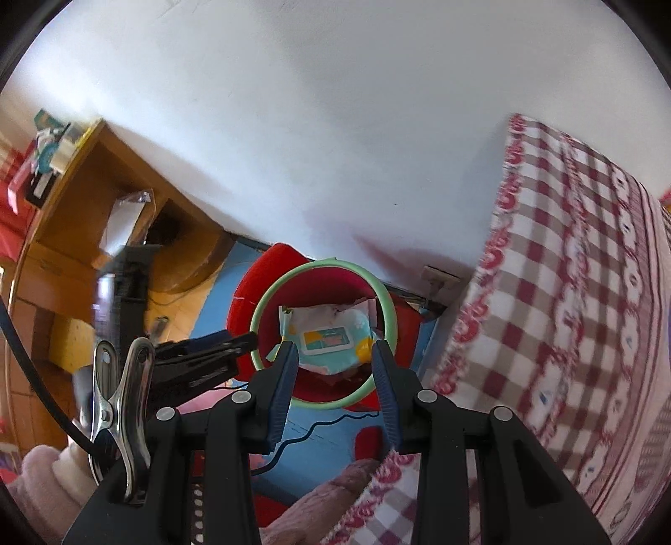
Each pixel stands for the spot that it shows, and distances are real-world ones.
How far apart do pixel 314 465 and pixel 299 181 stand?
0.882 m

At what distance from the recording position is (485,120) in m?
0.149

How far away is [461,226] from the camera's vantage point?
31.0cm

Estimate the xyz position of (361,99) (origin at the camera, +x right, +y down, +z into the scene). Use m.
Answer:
(0.022, -0.160, 0.187)

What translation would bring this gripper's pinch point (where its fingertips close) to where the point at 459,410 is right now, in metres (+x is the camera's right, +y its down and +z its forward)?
(0.038, 0.005, -0.061)

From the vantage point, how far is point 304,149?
0.968 feet

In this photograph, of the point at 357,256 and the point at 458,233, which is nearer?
the point at 458,233

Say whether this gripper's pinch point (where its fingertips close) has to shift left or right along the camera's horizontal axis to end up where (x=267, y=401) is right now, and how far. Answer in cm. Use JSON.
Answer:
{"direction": "left", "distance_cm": 2.4}

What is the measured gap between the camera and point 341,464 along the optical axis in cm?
72.3

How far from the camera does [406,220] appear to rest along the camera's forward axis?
36.3 centimetres

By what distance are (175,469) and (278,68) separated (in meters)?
0.279

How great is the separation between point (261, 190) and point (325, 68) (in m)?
0.334

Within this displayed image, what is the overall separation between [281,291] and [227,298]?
67.8cm

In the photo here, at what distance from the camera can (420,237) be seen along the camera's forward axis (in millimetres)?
390

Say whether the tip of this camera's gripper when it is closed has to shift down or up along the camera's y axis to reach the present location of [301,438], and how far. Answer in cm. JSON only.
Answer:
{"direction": "down", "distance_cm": 51.5}

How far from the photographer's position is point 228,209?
2.192ft

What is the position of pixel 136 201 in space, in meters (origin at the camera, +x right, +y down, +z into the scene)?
(-0.687, -0.272, 0.659)

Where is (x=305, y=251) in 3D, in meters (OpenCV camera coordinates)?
(-0.092, -0.088, 0.769)

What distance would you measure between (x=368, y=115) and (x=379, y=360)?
211 mm

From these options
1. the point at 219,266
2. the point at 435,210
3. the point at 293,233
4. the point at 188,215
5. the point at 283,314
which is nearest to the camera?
the point at 435,210

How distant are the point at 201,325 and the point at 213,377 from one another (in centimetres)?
92.5

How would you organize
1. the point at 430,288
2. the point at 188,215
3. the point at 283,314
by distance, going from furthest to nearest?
the point at 188,215 → the point at 430,288 → the point at 283,314

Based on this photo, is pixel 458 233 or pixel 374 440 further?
pixel 374 440

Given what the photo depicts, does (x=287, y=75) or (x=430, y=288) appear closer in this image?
(x=287, y=75)

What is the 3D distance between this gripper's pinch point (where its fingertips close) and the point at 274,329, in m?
0.322

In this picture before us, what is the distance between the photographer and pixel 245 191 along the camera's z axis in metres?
0.503

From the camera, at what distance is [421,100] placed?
0.534 ft
